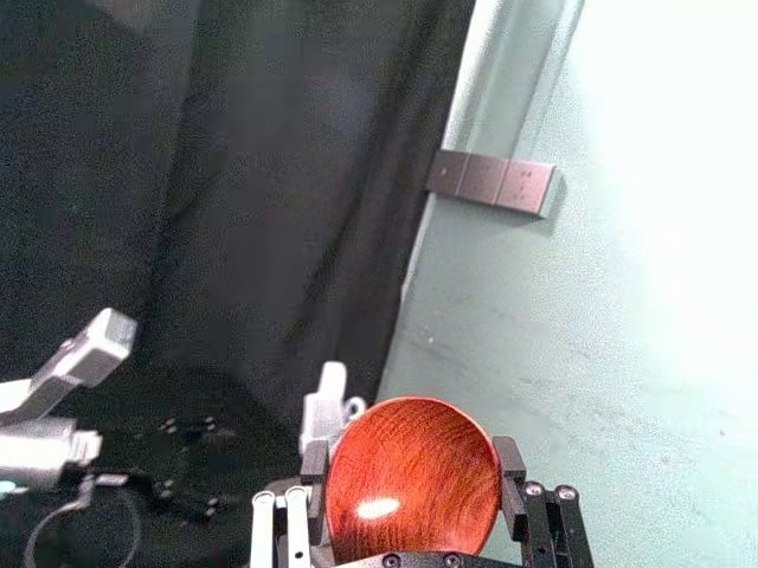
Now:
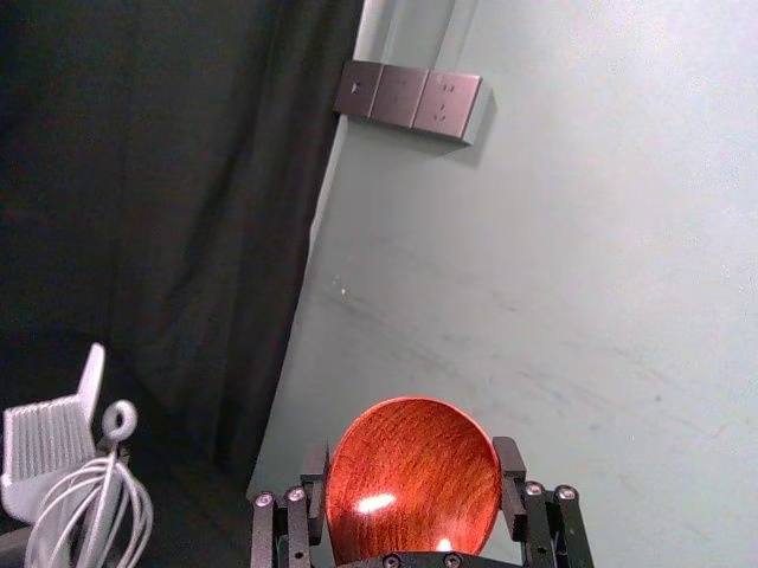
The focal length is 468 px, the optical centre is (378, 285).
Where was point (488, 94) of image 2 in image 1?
[560, 179]
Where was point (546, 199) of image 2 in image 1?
[612, 263]
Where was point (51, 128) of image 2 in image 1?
[219, 208]
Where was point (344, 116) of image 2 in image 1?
[433, 194]
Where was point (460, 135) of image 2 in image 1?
[537, 211]
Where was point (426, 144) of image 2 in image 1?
[506, 217]
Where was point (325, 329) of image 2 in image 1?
[413, 373]
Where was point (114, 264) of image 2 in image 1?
[248, 313]
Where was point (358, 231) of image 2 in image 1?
[444, 288]
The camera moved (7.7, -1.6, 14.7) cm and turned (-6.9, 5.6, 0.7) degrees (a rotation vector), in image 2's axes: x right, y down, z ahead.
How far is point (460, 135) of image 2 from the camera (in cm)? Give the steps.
Match in image 1: (537, 211)
Lens distortion: small
Without the rotation = (537, 211) rotated by (6.9, -5.6, -0.7) degrees = (490, 153)
Shift in x = 490 − 460 = 30 px
Pixels from centre = 490 − 378 = 112 px
Depth = (focal length × move right − pixels from centre × move ahead) ÷ shift = (468 × 7.7 − 112 × 14.7) ÷ 30 = (3603.6 − 1646.4) ÷ 30 = 1957.2 ÷ 30 = 65.2 cm
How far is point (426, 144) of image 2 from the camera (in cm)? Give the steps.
Match in image 1: (506, 217)
Lens distortion: small
Without the rotation = (506, 217) rotated by (6.9, -5.6, -0.7) degrees = (459, 159)
Shift in x = 459 − 426 = 33 px
Pixels from centre = 459 − 378 = 81 px
Depth = (focal length × move right − pixels from centre × move ahead) ÷ shift = (468 × 7.7 − 81 × 14.7) ÷ 33 = (3603.6 − 1190.7) ÷ 33 = 2412.9 ÷ 33 = 73.1 cm
